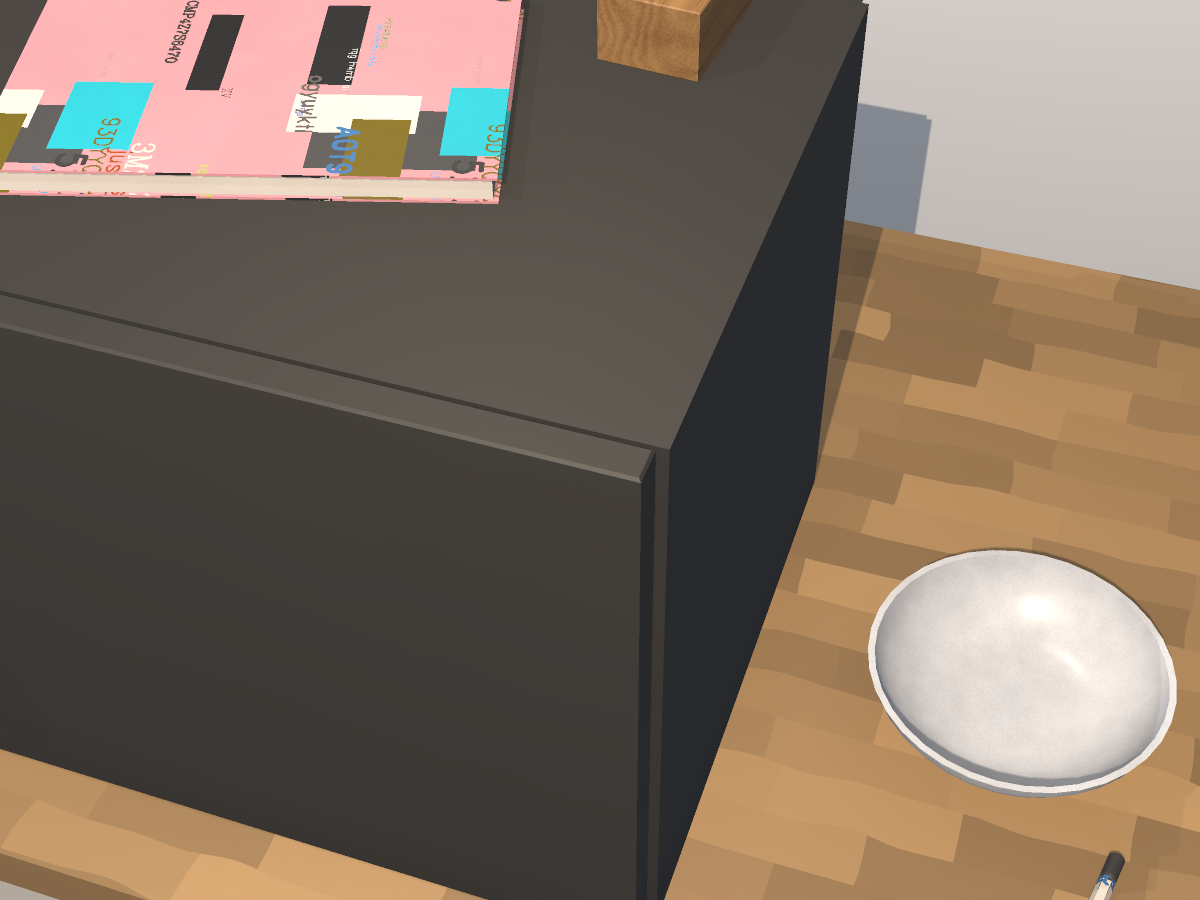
**Question:** In terms of distance from the camera, does the spot at pixel (546, 811) exceed the spot at pixel (934, 629)?
**Answer:** Nope.

**Question:** Which one is closer up, the spot at pixel (802, 553) or the spot at pixel (376, 477)?
**Answer:** The spot at pixel (376, 477).

**Question:** Looking at this photo, what's the depth of the bowl seen at (1021, 673)?
**Answer:** Around 80.1 centimetres.

**Question:** I'd like the distance from the camera to the spot at pixel (99, 748).
**Answer:** Around 74.5 centimetres.

